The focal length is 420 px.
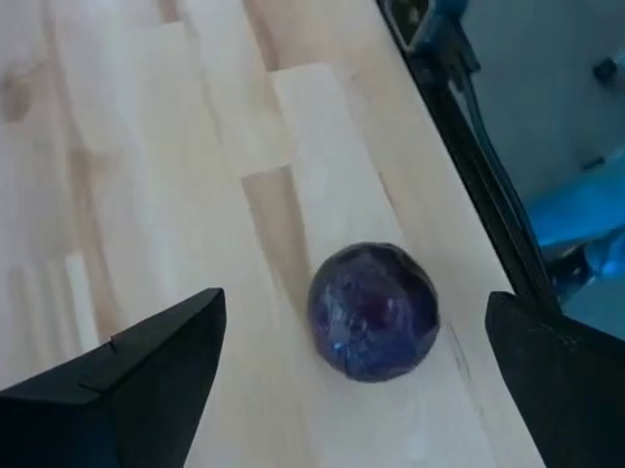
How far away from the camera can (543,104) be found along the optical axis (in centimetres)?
128.1

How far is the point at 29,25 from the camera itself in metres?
0.280

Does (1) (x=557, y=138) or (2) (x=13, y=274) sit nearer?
(2) (x=13, y=274)

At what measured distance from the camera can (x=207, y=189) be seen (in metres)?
0.250

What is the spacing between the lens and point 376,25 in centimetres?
30.0

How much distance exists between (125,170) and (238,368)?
132 mm

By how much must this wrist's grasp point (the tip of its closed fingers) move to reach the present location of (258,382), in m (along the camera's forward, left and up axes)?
(0.109, 0.042, -0.057)

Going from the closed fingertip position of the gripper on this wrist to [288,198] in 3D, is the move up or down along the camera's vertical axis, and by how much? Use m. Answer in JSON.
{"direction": "up", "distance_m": 0.041}

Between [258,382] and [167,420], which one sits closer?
[167,420]

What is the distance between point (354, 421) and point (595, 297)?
1176 millimetres

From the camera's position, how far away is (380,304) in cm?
17.8

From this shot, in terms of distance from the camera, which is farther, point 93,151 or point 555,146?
point 555,146

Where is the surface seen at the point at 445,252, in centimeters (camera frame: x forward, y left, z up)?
(24.8, -7.9, -1.1)

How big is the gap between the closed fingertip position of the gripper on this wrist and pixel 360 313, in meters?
0.073

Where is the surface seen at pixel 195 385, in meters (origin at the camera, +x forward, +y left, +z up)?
(0.088, 0.024, -0.031)

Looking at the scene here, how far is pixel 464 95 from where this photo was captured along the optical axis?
0.277 meters

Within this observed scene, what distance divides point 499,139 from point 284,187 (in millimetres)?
1157

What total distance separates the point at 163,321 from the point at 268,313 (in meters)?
0.148

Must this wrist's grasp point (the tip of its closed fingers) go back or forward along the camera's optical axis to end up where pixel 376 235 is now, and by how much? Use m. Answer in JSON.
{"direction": "forward", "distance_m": 0.139}

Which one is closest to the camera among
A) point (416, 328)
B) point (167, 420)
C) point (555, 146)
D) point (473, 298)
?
point (167, 420)

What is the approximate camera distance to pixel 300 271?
9.38 inches

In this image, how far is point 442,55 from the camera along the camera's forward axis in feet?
0.892

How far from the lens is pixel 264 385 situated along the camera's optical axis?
0.218 metres

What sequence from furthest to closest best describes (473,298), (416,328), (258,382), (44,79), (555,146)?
(555,146)
(44,79)
(473,298)
(258,382)
(416,328)

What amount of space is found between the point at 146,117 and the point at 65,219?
0.251ft

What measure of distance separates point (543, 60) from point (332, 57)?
1360mm

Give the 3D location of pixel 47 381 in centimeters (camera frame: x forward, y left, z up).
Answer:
(6.1, 3.8, -2.1)
